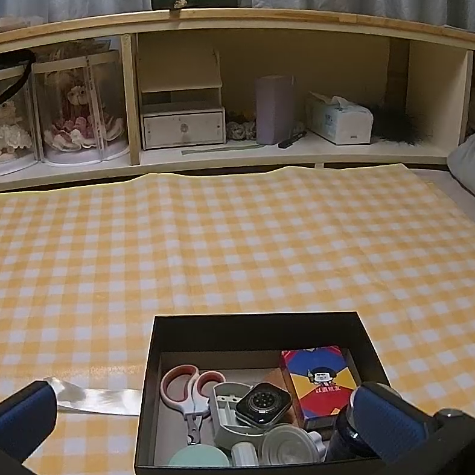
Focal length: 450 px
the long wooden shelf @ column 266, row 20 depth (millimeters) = 683
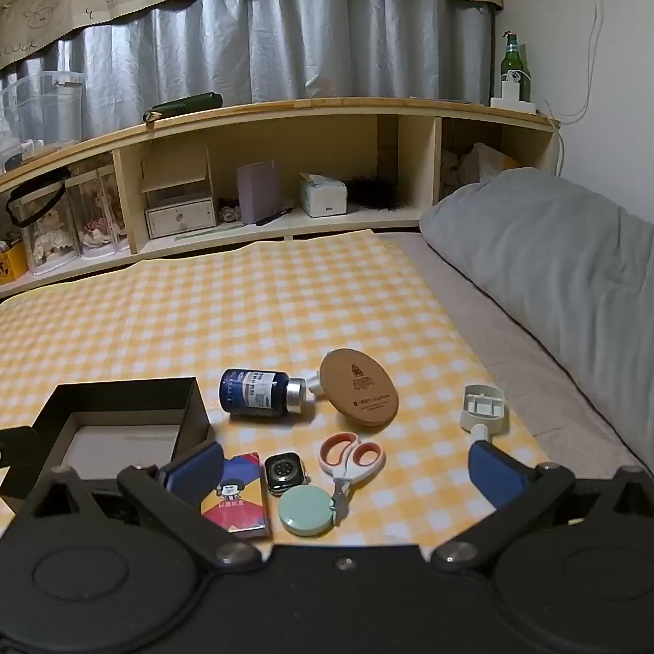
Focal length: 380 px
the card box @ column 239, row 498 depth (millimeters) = 312
